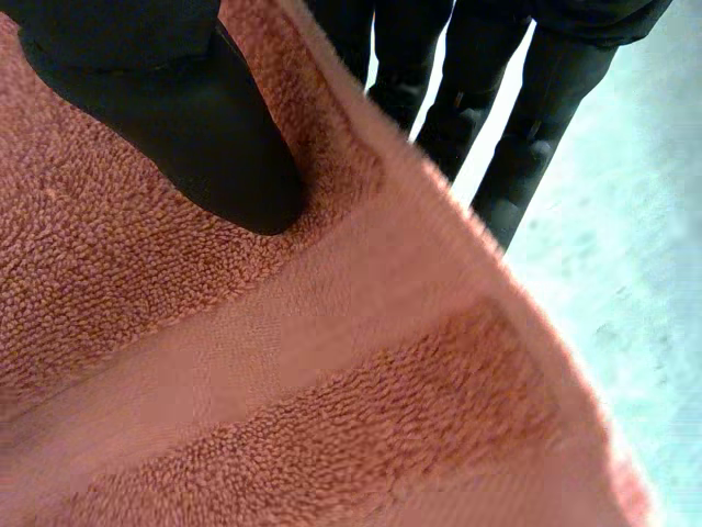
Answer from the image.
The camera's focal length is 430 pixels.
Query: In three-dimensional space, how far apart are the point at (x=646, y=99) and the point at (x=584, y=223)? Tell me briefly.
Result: 31.6 cm or so.
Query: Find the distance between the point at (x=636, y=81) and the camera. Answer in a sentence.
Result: It's 85.1 cm away.
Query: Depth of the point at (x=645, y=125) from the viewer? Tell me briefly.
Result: 85.2 cm.
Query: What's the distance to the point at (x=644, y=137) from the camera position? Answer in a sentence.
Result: It's roughly 84.8 cm from the lens.
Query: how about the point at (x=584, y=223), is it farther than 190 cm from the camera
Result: no
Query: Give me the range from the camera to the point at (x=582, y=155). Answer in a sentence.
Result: It's 80.0 cm away.
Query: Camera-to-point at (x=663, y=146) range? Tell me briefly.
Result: Somewhere near 86.2 cm.
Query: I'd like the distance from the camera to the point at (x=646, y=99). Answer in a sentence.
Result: I'd estimate 85.4 cm.
